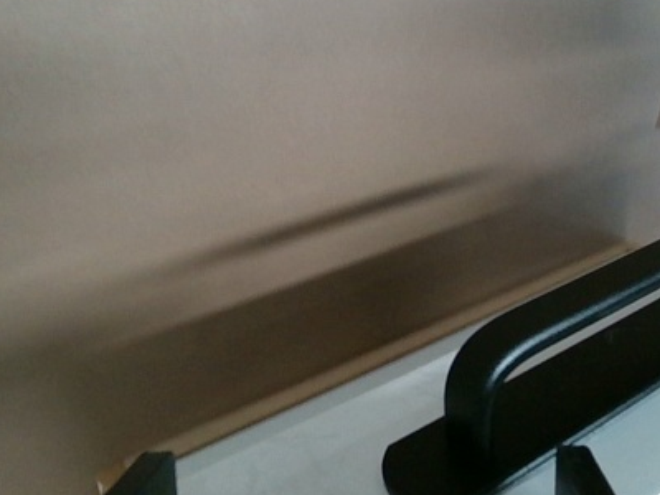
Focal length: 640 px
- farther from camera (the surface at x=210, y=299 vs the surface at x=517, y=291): the surface at x=517, y=291
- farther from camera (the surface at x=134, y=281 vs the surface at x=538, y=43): the surface at x=538, y=43
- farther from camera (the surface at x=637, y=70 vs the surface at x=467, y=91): the surface at x=637, y=70
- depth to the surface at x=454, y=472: 18.1 centimetres
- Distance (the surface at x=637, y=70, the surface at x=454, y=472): 30.8 centimetres
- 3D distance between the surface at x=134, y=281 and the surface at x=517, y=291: 23.5 centimetres
